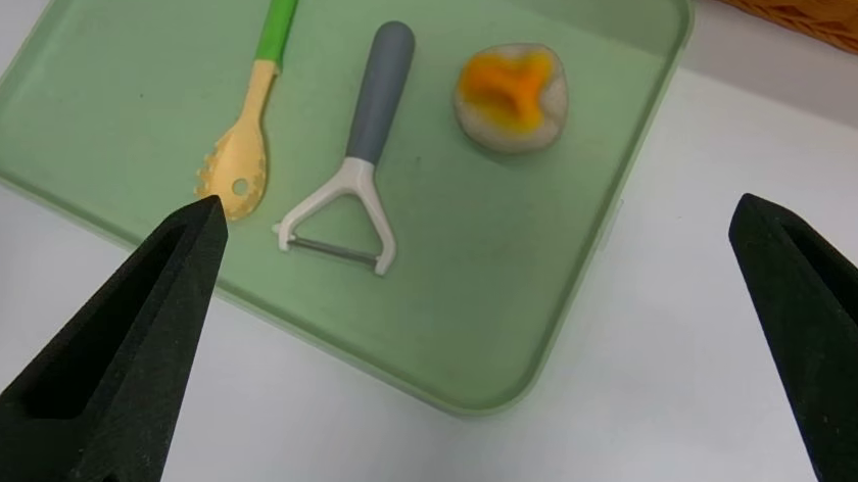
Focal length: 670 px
spatial distance the tray @ (x=111, y=106) to the peeler @ (x=393, y=40)	18.7 cm
the round food width across	5.9 cm
farther target (the tray @ (x=111, y=106), the round food)	the tray
